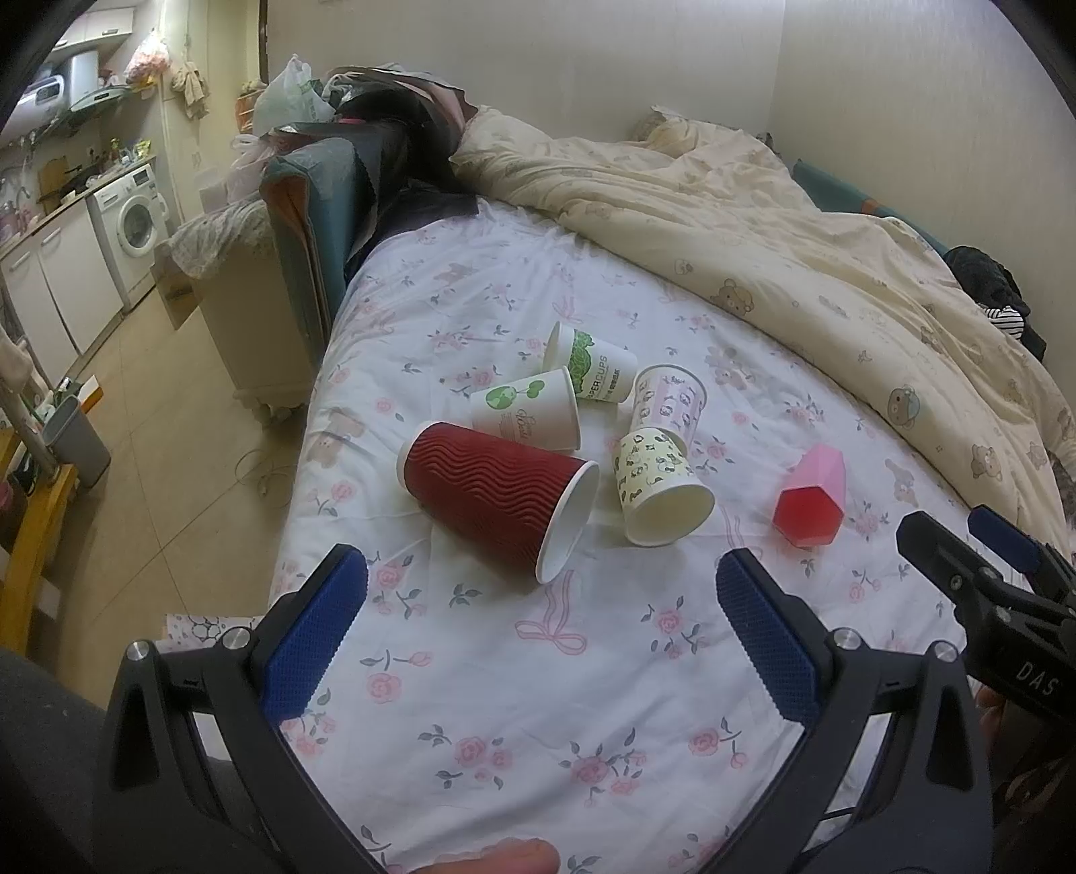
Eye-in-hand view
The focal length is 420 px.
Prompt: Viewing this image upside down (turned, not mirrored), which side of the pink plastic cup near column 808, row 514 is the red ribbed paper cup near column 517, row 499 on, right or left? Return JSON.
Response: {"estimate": "right"}

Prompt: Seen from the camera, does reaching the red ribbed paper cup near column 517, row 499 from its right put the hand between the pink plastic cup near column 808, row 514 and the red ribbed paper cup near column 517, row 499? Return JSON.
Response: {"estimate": "yes"}

